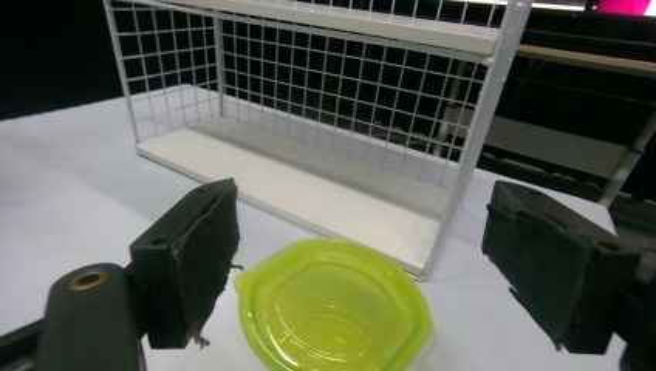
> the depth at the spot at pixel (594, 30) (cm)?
Looks like 122.0 centimeters.
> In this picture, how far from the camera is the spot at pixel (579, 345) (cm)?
Depth: 7.0 centimeters.
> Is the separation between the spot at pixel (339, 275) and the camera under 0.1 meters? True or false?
false
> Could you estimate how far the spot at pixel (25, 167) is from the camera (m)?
0.394 meters or so.
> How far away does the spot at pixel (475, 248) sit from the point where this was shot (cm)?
Around 34.2 centimeters.
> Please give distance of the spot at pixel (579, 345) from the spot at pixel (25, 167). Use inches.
Somewhere around 20.7 inches.
